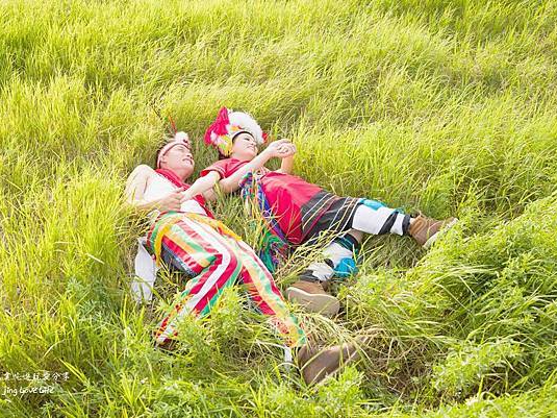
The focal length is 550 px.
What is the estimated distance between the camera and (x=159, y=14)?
4.49 metres

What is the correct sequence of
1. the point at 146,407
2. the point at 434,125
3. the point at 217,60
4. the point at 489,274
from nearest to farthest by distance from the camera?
1. the point at 146,407
2. the point at 489,274
3. the point at 434,125
4. the point at 217,60

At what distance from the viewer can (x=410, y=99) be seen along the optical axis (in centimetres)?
399

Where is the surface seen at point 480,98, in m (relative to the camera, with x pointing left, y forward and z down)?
(-1.49, 4.10, -0.82)

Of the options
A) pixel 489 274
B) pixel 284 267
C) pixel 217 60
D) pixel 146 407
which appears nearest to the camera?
pixel 146 407

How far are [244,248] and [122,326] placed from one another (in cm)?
71

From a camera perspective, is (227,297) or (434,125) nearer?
(227,297)

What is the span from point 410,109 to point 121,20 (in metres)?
2.35

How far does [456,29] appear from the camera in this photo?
16.0 ft

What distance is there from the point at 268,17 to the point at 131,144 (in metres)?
1.85

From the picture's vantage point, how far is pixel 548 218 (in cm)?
258

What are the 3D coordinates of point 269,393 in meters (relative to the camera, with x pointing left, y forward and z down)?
(0.03, 2.04, 0.68)

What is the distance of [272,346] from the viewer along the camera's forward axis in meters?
2.42

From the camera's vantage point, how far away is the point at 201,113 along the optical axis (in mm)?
3790

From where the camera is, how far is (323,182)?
3.41m

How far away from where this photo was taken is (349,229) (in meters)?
3.06

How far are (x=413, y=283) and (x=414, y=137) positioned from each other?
4.15 ft

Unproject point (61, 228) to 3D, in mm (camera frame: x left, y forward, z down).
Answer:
(1030, 2620, 94)

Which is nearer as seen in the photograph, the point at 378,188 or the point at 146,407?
the point at 146,407

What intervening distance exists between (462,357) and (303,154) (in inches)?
66.6

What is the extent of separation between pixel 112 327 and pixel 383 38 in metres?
3.24

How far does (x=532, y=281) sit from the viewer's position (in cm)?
240
